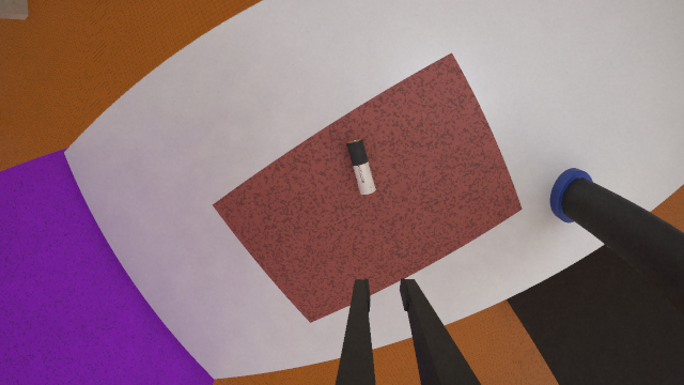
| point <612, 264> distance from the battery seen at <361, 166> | 59 inches. |
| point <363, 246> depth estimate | 17 inches. |
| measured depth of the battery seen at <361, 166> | 15 inches. |
